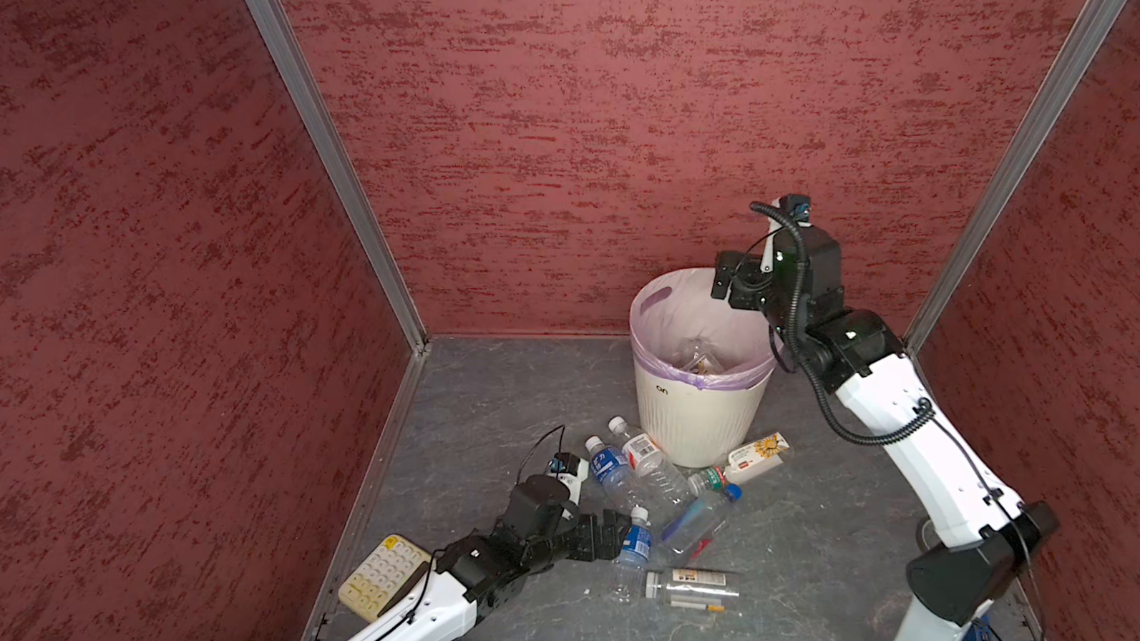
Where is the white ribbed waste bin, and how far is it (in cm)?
(705, 428), 90.2 cm
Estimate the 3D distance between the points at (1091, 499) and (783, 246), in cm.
66.3
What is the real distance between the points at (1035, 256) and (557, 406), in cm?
93.0
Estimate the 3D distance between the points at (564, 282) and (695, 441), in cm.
47.2
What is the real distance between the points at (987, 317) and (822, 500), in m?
0.487
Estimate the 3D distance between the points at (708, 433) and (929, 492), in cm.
45.5
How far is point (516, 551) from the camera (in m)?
0.610
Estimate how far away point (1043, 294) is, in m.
0.874
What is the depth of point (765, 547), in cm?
91.9
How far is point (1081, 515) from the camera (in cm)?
79.7
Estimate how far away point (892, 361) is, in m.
0.511
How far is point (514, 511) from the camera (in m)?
0.612
